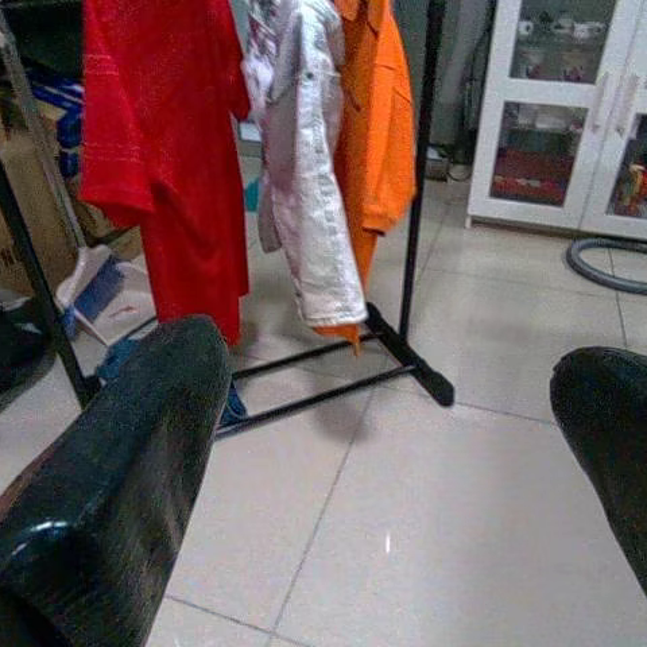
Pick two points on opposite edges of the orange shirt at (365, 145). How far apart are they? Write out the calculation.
True size ≈ 10.7 cm
Edges: (339, 145), (414, 145)
Size in pixels = 414 - 339 = 75 px
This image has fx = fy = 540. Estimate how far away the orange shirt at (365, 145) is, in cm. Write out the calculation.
Distance from the camera = focal length × true size / size in pixels = 540 × 10.7 / 75 = 77.0 cm
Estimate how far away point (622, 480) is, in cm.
8.4
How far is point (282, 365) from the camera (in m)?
1.23
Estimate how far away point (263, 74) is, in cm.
80.9
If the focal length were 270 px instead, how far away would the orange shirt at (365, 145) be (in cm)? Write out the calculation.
Distance from the camera = focal length × true size / size in pixels = 270 × 10.7 / 75 = 38.5 cm
